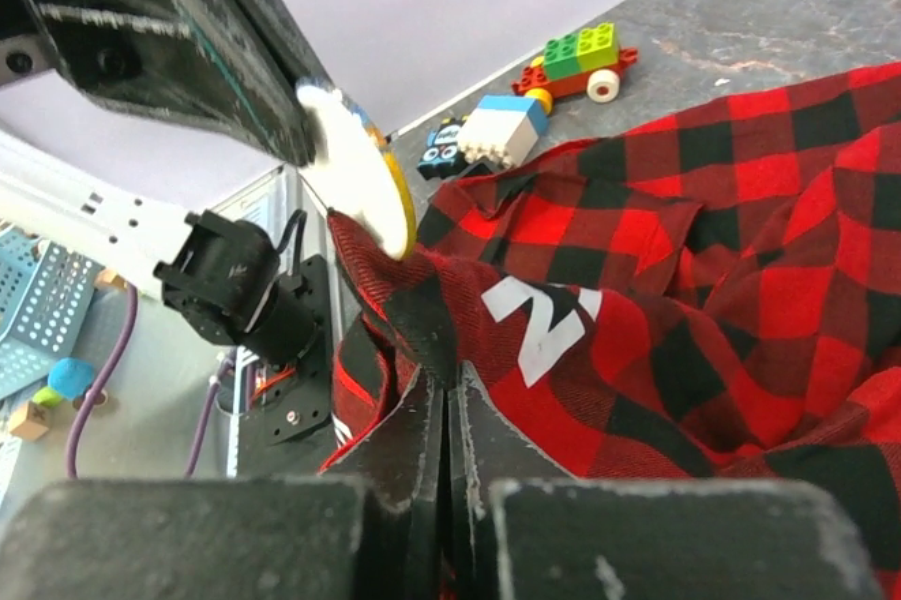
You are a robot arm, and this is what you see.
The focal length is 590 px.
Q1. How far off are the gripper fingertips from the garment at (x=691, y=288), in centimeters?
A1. I'd put it at 28.4 cm.

